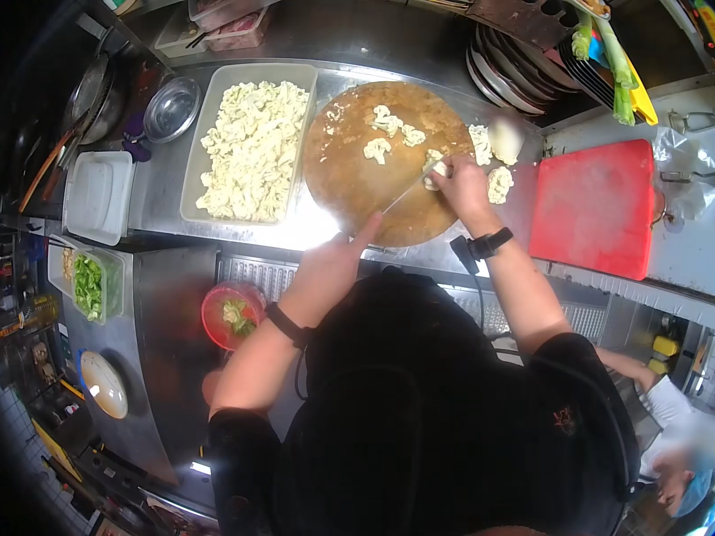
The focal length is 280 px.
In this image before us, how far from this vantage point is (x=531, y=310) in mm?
344

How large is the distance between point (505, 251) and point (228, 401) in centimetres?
46.4

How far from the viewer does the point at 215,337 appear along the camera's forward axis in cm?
110.7

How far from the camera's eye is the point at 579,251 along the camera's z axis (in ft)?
1.545

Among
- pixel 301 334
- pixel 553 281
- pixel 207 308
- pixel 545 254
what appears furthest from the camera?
pixel 553 281

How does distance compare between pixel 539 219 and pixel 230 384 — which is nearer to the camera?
pixel 230 384

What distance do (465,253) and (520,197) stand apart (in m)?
0.368

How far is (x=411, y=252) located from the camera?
0.654m

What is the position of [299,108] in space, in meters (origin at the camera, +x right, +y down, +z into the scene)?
(-0.127, -0.326, 0.489)

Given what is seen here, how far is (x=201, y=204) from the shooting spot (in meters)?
0.521

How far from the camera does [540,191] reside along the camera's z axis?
62.7 centimetres

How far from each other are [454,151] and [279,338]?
19.29 inches

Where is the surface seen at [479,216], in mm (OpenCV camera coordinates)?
(193, -83, 404)

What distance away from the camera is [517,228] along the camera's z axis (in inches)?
25.91

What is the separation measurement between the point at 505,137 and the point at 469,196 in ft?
1.001

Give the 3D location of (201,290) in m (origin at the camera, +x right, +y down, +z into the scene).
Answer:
(-0.706, 0.100, 1.095)

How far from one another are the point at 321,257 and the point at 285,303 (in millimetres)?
84

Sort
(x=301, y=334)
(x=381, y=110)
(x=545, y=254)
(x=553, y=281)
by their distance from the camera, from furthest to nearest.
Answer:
(x=553, y=281) > (x=545, y=254) > (x=381, y=110) > (x=301, y=334)

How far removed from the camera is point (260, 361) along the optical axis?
1.128 ft

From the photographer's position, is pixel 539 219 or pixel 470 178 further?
pixel 539 219

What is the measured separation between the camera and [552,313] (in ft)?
1.097

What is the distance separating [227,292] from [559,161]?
125.8 centimetres

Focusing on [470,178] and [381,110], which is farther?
[381,110]
